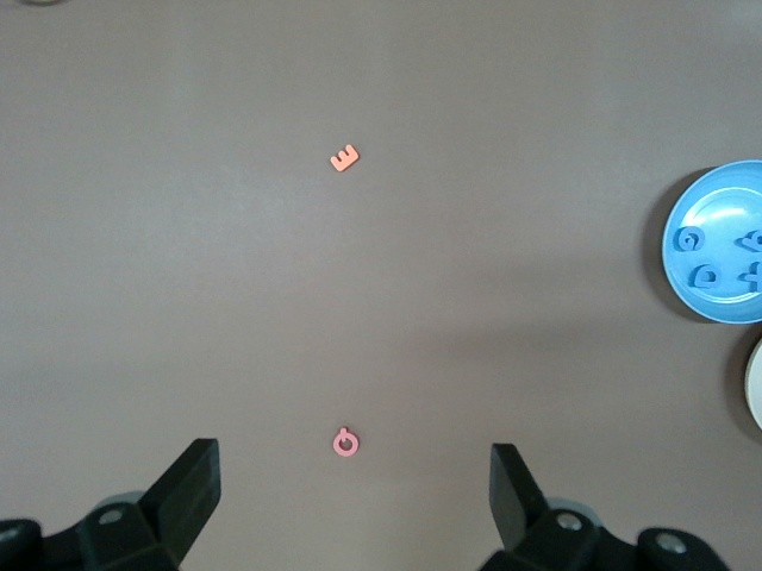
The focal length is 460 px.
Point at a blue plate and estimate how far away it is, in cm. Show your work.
Position in the image: (712, 232)
Opposite edges: (711, 170), (711, 319)
Size in pixels = 319 - 170 = 149 px
Physical size ≈ 18.2 cm
Distance = focal length * physical size / size in pixels = 460 * 18.2 / 149 = 56.2 cm
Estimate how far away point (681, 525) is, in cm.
62.2
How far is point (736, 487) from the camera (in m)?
0.615
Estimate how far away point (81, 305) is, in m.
0.601
